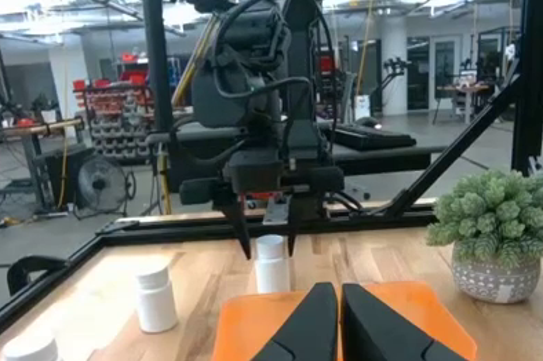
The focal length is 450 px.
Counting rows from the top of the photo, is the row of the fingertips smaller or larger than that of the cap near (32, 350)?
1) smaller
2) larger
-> 1
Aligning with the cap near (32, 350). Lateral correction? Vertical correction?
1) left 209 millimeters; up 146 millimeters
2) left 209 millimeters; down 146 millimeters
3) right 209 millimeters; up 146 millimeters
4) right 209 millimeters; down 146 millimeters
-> 2
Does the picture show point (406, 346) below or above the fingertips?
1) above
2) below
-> 2
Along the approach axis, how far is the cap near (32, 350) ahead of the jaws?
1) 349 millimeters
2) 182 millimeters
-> 2
